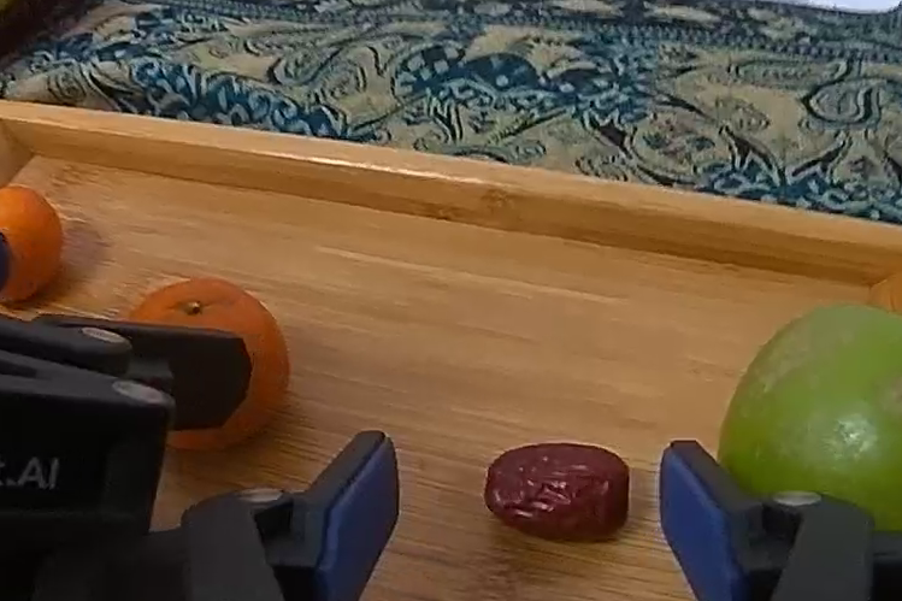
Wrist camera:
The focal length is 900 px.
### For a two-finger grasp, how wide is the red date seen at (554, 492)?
21 mm

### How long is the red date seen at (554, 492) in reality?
31 mm

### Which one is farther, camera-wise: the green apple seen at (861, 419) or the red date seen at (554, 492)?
The red date

